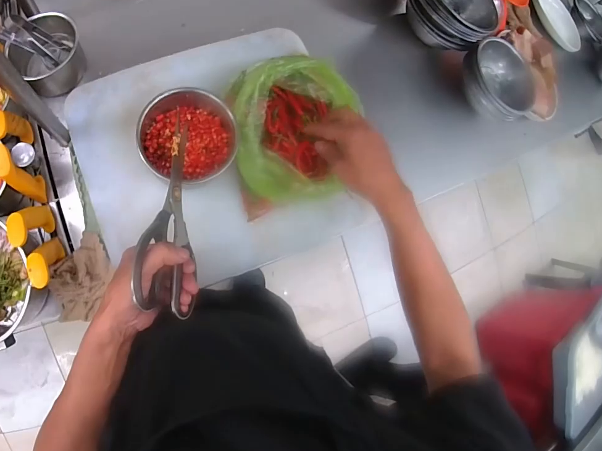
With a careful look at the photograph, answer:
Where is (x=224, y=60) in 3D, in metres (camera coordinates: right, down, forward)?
(-0.110, -0.261, 0.548)

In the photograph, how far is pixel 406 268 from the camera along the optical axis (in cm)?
41.0

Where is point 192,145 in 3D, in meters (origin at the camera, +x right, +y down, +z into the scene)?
(-0.140, -0.106, 0.473)

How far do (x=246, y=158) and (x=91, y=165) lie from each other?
22.2 centimetres

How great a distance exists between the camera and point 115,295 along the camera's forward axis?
33.7 cm

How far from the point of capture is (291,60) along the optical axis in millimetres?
461

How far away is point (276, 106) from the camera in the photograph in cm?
52.3

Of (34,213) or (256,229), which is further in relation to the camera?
(256,229)

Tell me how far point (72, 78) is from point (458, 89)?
73.8 centimetres

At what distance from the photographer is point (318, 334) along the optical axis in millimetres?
1464

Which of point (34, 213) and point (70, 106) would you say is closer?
point (34, 213)

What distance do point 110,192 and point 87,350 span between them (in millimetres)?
232

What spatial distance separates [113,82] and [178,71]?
10.1 cm

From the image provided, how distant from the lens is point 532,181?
1844mm

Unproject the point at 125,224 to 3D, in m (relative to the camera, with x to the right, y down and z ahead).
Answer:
(-0.235, -0.001, 0.473)

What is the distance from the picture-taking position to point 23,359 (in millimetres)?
1103

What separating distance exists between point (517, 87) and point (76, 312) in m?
0.900

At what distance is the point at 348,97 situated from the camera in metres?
0.504

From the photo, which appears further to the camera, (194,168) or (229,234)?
(229,234)

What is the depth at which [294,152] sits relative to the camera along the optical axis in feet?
1.640

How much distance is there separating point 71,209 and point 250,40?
1.300ft
